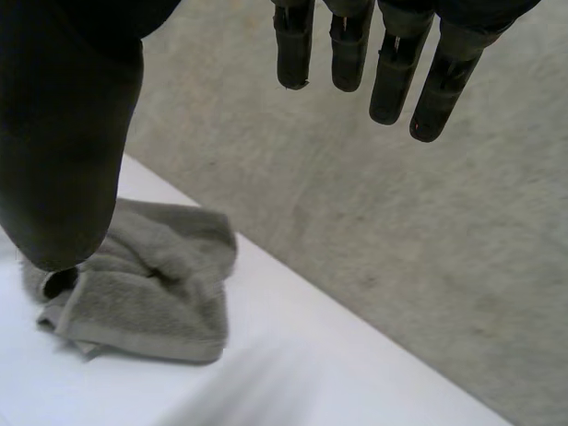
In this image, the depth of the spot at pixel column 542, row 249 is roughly 59 centimeters.
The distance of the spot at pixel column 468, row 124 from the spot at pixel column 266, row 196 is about 40 centimeters.
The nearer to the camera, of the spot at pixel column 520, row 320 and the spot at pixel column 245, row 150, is the spot at pixel column 520, row 320.
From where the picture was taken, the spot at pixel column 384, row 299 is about 70 centimeters away.
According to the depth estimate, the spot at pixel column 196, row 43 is 80 centimeters from the camera.
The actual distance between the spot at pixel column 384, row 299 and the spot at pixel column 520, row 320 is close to 22 centimeters.
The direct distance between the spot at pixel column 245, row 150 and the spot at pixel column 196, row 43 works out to 27 centimeters.
